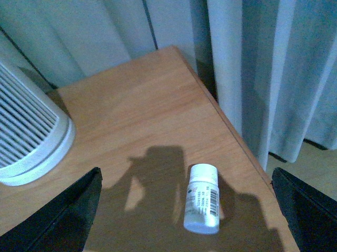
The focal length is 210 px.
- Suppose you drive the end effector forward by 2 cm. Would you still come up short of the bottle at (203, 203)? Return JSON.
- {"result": true}
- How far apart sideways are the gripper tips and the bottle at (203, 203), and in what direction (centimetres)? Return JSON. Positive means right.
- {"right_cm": 2.1}
